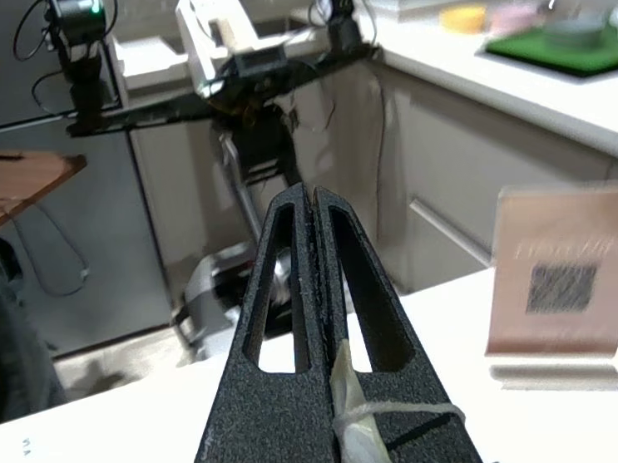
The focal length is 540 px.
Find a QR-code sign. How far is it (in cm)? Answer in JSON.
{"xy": [563, 283], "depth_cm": 38.9}
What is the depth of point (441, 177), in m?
1.281
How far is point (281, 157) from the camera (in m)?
1.285
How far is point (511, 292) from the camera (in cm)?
40.0
